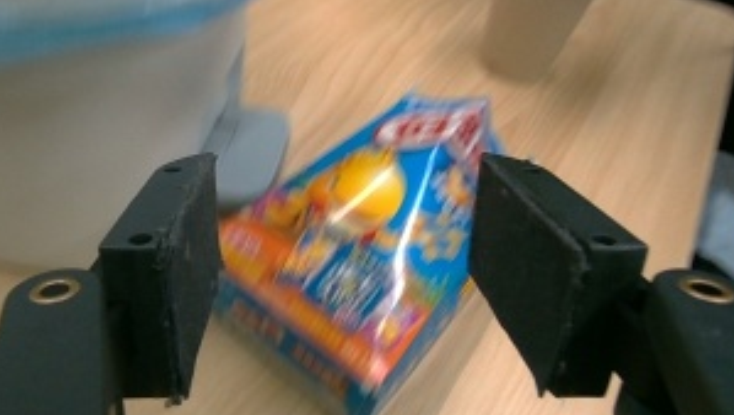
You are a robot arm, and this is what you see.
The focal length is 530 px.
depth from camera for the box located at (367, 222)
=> 21.5 centimetres
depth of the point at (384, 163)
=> 23.7 centimetres
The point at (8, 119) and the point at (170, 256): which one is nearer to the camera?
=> the point at (170, 256)
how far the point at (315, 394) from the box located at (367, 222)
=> 7.1 centimetres
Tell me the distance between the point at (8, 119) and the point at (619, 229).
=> 17.1 centimetres
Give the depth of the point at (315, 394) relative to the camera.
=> 21.0 centimetres
